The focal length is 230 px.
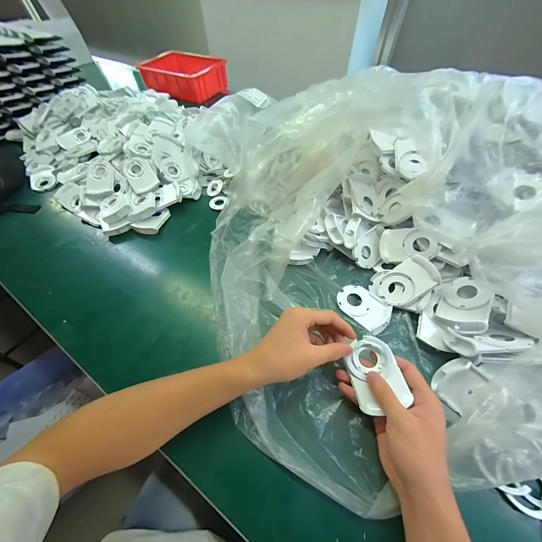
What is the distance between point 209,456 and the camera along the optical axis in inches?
10.52

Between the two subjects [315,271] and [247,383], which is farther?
[315,271]

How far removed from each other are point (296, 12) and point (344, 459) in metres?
1.887

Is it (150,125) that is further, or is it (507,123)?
(150,125)

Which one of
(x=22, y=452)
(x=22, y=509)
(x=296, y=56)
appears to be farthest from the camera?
(x=296, y=56)

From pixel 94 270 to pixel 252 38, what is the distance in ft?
5.219

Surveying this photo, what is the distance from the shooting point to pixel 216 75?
88.9cm

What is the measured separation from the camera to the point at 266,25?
1279mm

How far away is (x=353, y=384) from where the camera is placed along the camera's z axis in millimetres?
280

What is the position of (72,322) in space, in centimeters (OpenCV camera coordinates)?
(-31.4, 8.1, 36.8)

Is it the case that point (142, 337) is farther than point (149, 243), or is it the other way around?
point (149, 243)

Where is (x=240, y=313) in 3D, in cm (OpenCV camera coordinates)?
(-4.5, 6.3, 34.5)

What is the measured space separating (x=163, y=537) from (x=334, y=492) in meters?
0.276

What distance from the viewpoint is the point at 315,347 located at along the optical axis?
26.0cm

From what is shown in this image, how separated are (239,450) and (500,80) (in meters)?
0.635

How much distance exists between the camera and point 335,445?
0.266 m

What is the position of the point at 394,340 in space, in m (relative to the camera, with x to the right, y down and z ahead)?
(0.181, 0.102, 0.342)

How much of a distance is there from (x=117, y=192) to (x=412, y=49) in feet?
6.079

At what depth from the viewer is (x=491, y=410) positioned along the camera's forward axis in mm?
243

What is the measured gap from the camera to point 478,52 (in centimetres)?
120.1

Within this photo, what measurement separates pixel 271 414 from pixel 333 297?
192 mm

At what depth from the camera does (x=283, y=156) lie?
1.365 ft

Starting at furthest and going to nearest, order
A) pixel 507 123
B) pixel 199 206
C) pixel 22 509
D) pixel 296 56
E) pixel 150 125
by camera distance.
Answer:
pixel 296 56, pixel 150 125, pixel 199 206, pixel 507 123, pixel 22 509
